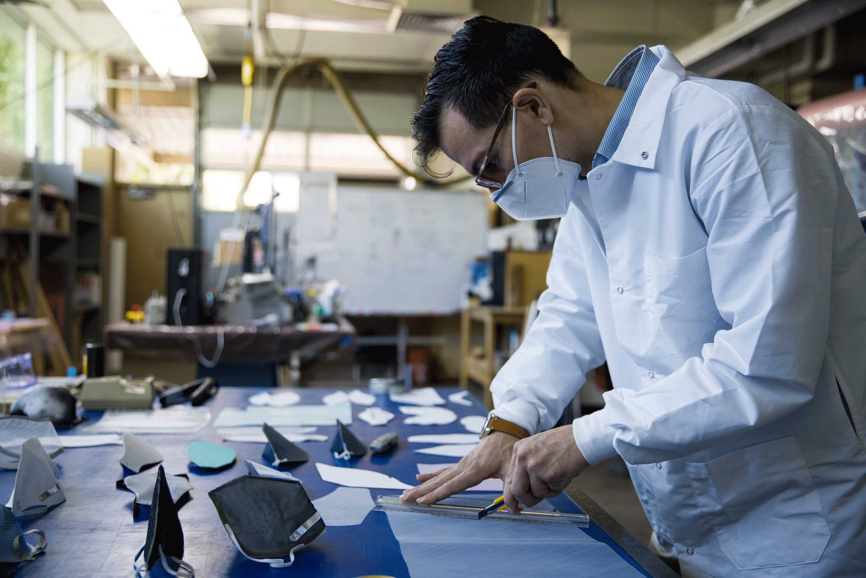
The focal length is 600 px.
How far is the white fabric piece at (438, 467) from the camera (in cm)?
103.8
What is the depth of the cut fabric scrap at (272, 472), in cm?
91.9
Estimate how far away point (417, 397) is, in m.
1.667
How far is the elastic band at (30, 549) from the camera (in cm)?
68.4
